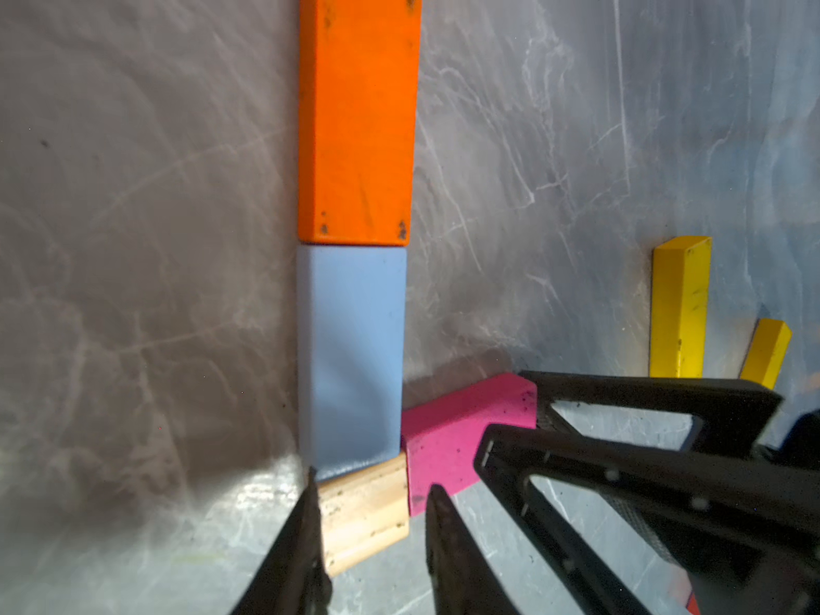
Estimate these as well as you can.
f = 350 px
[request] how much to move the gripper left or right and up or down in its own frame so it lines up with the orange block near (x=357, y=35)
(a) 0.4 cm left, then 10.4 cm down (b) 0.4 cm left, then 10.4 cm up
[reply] (b) 0.4 cm left, then 10.4 cm up
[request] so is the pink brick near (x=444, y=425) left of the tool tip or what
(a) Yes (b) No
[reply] (b) No
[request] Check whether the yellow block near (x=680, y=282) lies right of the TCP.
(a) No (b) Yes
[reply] (b) Yes
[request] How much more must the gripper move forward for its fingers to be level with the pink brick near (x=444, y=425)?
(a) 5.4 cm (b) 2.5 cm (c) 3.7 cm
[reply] (b) 2.5 cm
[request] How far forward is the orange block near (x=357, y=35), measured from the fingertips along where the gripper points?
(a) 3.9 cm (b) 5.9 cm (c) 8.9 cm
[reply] (a) 3.9 cm
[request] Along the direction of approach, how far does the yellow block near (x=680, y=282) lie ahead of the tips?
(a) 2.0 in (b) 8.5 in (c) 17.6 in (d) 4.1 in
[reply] (d) 4.1 in
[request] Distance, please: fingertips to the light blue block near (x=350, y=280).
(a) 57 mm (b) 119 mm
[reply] (a) 57 mm
